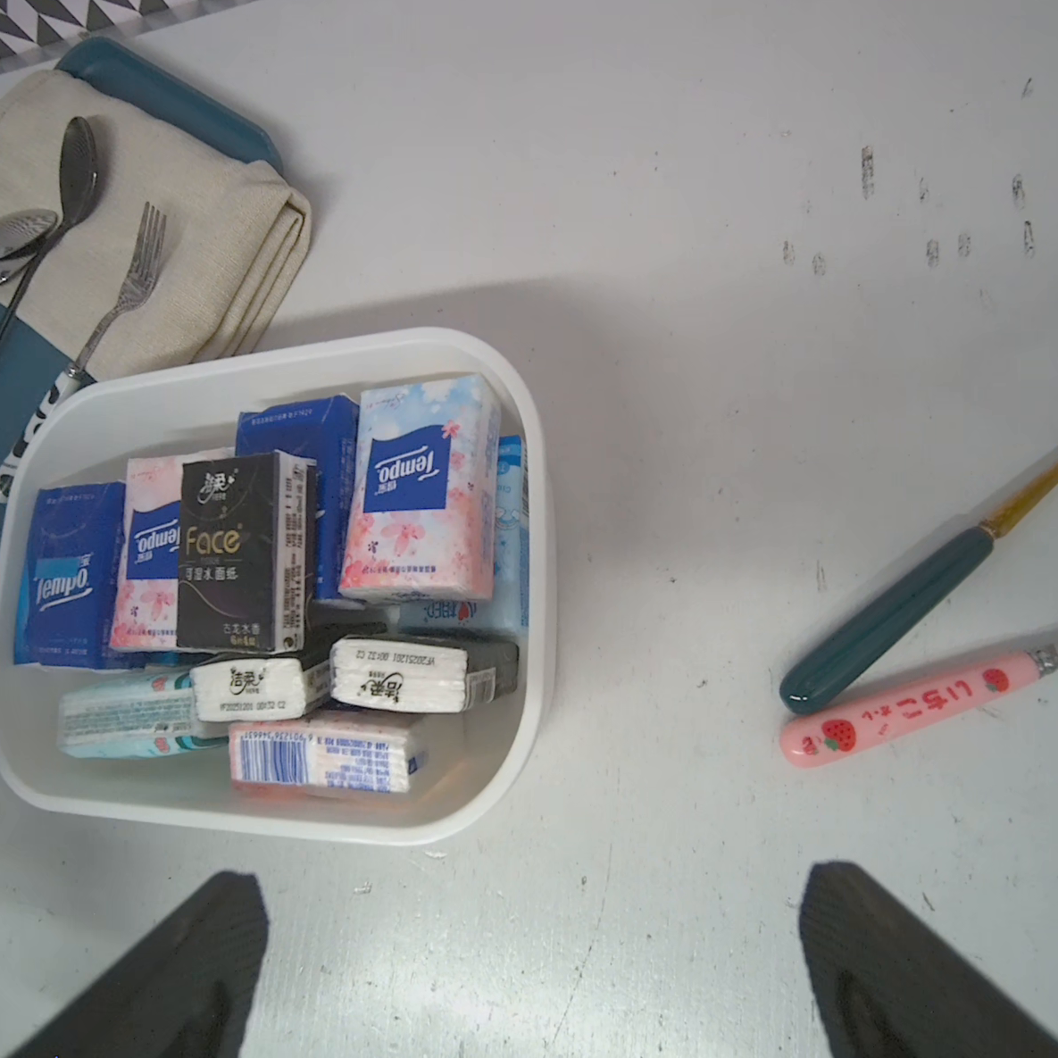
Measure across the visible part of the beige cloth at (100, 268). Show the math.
Actual size ~ 13.5 cm
Edge pixels: (62, 350), (169, 125)
Apparent size = sqrt((169 - 62)**2 + (350 - 125)**2) = 249 px
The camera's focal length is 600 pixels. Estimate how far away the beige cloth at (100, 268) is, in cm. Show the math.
Distance from the camera = focal length * actual size / apparent size = 600 * 13.5 / 249 = 32.5 cm
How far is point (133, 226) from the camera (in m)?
0.340
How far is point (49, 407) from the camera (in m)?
0.342
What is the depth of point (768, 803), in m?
0.220
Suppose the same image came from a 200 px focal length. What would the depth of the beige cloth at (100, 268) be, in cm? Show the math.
Distance from the camera = focal length * actual size / apparent size = 200 * 13.5 / 249 = 10.8 cm
